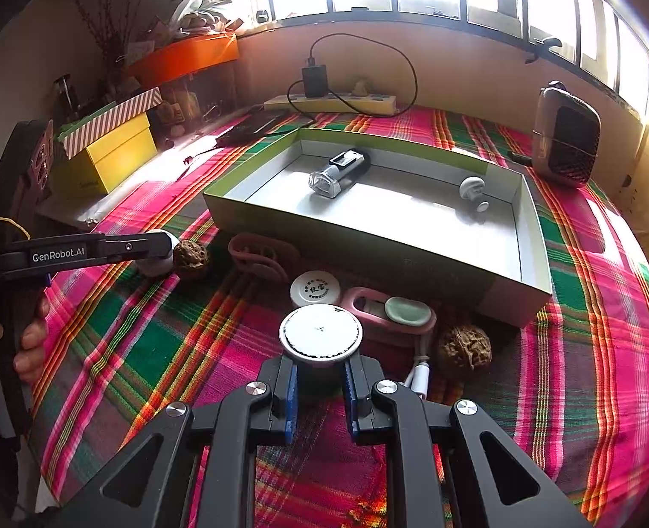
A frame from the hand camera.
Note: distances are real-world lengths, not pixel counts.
Point [176, 388] lies at a distance from point [526, 331] of about twenty-one centimetres.
The actual distance between point [272, 117] and point [268, 149] is close to twenty-two centimetres.
The distance from the camera to point [526, 331] exceeds that to point [322, 432] by two centimetres.
Point [272, 117] lies at roughly forty centimetres from the camera.
The picture puts point [304, 201] at a depth of twenty-two centimetres.
Point [270, 65] appears at a camera distance of forty-nine centimetres.
